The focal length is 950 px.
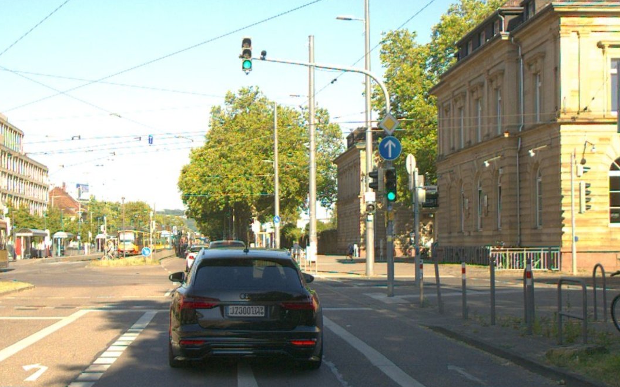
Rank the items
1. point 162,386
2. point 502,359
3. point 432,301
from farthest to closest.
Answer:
point 432,301
point 502,359
point 162,386

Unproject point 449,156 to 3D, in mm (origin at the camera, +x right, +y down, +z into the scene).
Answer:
(7918, -1975, 54684)

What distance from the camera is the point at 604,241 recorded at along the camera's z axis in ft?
130

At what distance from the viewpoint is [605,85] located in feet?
131

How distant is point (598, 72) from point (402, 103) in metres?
40.6

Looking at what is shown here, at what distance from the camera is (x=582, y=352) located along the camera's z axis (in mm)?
11342

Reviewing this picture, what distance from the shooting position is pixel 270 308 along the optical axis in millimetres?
10520

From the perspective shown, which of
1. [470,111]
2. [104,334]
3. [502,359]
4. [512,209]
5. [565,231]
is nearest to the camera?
[502,359]

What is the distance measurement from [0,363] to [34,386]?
6.58 ft

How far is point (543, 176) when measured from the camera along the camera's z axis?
41.8 m

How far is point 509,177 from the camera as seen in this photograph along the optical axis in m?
44.8

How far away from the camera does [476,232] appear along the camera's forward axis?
5012 centimetres

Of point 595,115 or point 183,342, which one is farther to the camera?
point 595,115

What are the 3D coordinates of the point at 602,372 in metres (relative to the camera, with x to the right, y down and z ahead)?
(3.14, 1.84, 10.37)

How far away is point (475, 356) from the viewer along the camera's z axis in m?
12.7

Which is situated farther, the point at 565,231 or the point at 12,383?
the point at 565,231

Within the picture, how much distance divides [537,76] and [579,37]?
12.2 ft

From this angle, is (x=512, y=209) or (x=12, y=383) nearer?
(x=12, y=383)

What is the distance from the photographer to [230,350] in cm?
1029

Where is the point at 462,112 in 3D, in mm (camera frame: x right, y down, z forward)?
(8459, -4300, 53965)

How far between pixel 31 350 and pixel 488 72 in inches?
1509

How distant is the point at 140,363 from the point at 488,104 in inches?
1521

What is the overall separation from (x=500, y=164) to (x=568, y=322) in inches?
1200
